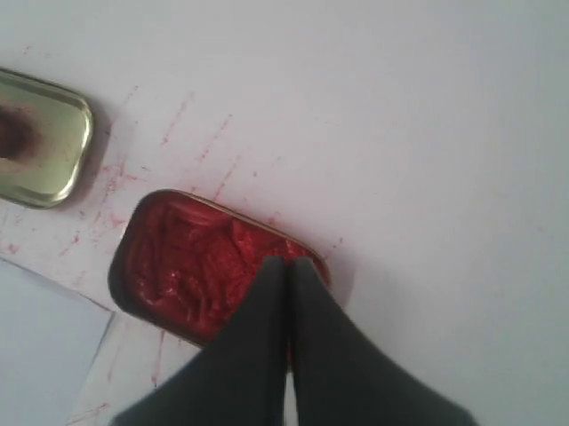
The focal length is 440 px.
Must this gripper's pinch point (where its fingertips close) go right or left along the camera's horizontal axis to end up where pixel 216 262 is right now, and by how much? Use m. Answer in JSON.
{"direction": "left", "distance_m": 0.042}

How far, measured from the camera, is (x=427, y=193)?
285 millimetres

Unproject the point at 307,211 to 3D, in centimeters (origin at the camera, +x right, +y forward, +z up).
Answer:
(1.6, 29.1, -1.3)

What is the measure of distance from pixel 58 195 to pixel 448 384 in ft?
0.926

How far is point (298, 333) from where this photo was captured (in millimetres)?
85

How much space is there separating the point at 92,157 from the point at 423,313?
0.246 m

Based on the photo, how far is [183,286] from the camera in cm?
27.8

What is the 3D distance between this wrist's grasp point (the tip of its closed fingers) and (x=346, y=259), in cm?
17.0

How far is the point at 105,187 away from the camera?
30.6 cm

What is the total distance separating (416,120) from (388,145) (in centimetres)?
2.5

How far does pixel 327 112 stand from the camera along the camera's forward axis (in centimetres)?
29.9

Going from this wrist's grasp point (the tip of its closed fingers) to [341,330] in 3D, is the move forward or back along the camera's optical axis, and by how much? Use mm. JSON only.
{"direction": "back", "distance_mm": 33}

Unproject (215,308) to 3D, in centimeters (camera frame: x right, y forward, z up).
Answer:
(-4.2, 27.5, -7.3)

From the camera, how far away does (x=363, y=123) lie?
29.6cm

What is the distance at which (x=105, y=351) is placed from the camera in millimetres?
290

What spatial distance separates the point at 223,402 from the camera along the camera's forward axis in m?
0.063

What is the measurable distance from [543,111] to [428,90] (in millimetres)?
74

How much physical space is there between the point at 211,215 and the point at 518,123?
0.208 metres

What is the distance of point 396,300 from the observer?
0.278m

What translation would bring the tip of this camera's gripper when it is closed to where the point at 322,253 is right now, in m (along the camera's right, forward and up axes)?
(0.026, 0.166, -0.008)

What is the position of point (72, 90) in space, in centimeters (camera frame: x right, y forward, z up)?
(-15.0, 31.5, 7.2)

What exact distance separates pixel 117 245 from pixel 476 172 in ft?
0.794
